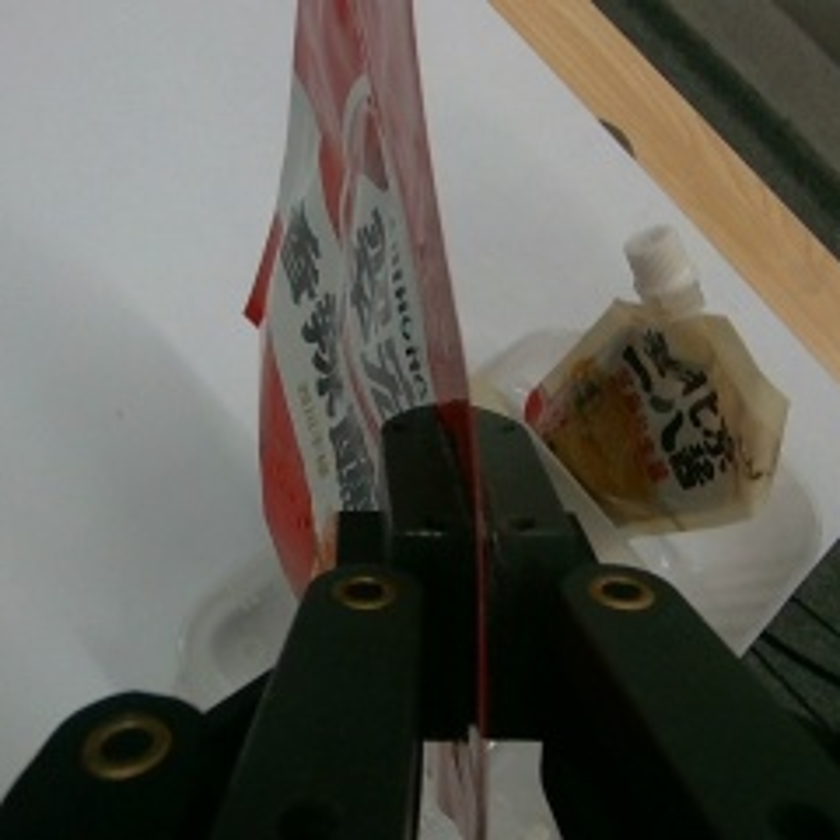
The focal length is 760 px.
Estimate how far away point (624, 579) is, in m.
0.07
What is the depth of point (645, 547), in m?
0.38
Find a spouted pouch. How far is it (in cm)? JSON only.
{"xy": [670, 428], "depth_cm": 28.2}
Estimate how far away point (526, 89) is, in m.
0.46
